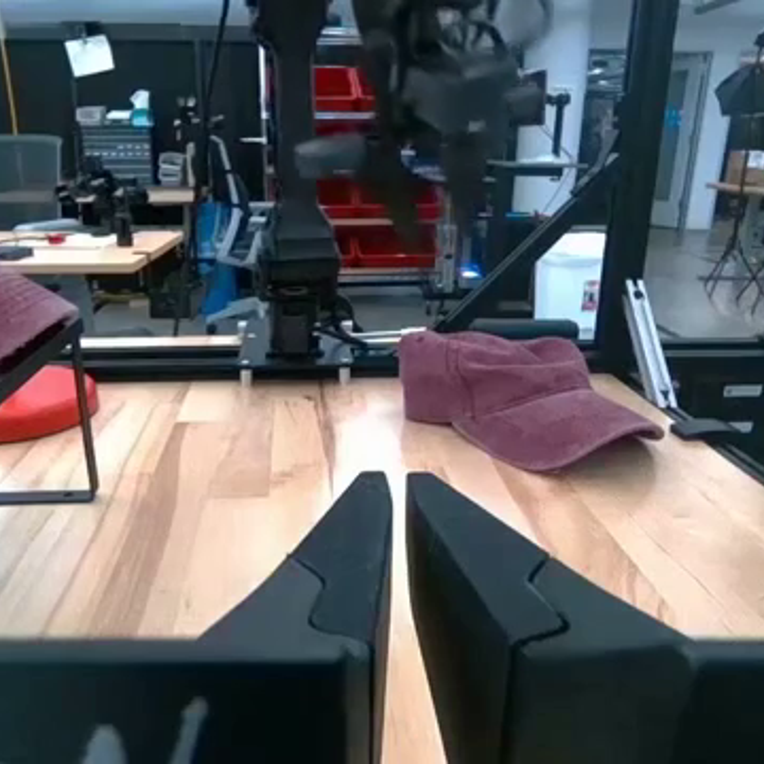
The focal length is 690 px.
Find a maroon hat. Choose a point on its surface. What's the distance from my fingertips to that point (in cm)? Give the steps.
Where the fingertips would meet: at (402, 508), depth ≈ 11.0 cm
Maroon hat: at (491, 385), depth ≈ 60.3 cm
Ahead = object depth - fingertip depth = 60.3 - 11.0 = 49.3 cm
Right of the fingertips ≈ 12.3 cm
Down from the fingertips ≈ -2.2 cm
Distance = √(ahead² + right² + down²) = √(49.3² + 12.3² + (-2.2)²) = 50.9 cm
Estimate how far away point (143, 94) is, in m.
3.884
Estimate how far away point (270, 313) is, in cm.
75.5
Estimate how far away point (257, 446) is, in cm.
59.6
